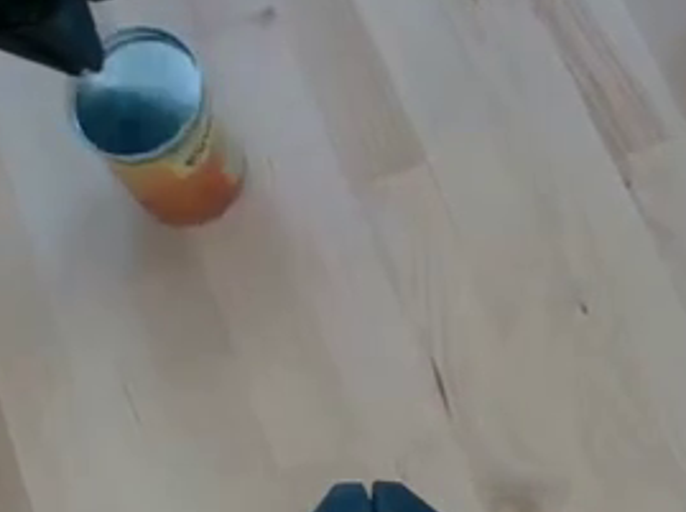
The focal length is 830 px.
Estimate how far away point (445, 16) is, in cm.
48.9
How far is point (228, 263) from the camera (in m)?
0.481
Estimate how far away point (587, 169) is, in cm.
46.4
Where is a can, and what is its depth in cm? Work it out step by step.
Position in the image: (141, 103)
Endpoints: (113, 169), (207, 90)
Size in the image = √((207 − 113)² + (169 − 90)²) = 123 px
Actual size ≈ 5.8 cm
Distance from the camera = focal length × actual size / size in the image = 830 × 5.8 / 123 = 39.1 cm
